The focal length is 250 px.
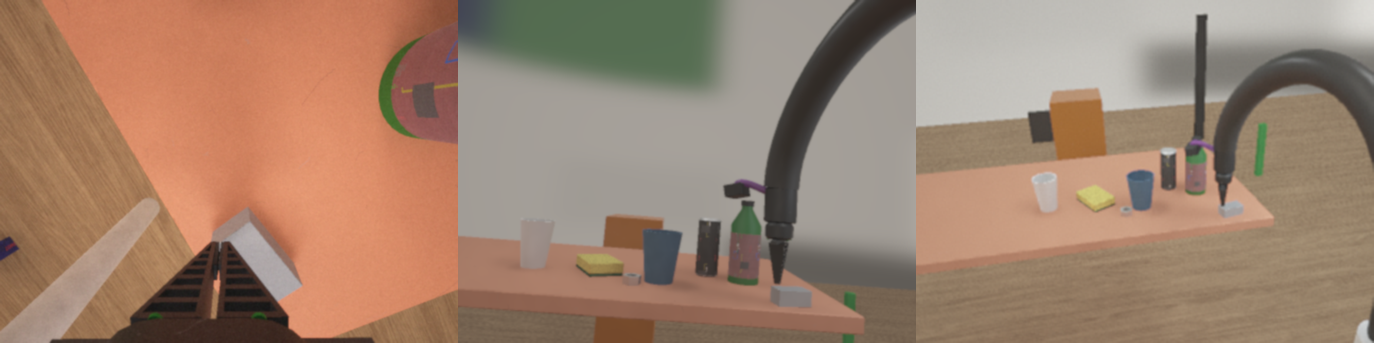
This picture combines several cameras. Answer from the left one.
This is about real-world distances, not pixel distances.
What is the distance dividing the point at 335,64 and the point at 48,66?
1170mm

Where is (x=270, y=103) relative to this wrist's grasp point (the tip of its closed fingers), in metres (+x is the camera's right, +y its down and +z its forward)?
(0.034, -0.097, 0.015)

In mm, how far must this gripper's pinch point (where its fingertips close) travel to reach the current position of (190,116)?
94

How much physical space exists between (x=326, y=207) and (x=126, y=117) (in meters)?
0.164

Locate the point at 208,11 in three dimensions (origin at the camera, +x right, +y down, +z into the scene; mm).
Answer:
(-13, -105, 164)

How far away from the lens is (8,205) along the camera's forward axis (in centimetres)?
111.2

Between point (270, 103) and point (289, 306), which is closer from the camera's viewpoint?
point (270, 103)

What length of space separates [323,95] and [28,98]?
123.1 cm

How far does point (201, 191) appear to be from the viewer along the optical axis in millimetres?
192

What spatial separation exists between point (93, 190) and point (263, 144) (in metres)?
1.097

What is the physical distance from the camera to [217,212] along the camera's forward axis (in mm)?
196

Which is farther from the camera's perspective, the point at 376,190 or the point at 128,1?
the point at 376,190

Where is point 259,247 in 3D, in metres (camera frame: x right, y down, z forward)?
(0.020, 0.052, 0.171)

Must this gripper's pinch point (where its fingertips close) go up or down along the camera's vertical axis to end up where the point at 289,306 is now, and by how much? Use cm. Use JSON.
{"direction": "down", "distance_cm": 6.5}

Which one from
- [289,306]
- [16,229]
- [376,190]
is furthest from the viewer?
[16,229]

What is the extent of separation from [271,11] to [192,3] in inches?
2.04

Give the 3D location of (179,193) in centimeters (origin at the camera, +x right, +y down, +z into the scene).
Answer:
(-3.8, 1.7, 19.3)

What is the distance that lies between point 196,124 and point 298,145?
0.076 meters

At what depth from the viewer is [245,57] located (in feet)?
0.557

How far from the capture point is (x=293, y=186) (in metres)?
0.189

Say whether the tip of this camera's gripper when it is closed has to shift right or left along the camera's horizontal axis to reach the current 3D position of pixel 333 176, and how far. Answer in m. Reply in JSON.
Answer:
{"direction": "right", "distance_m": 0.083}

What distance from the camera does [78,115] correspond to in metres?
1.016

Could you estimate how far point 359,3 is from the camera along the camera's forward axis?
0.161 metres

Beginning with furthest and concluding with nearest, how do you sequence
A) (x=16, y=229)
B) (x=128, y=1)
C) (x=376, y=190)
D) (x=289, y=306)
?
(x=16, y=229), (x=289, y=306), (x=376, y=190), (x=128, y=1)

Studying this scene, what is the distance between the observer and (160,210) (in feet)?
3.608

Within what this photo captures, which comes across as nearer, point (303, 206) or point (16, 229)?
point (303, 206)

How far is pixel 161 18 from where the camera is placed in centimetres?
16.6
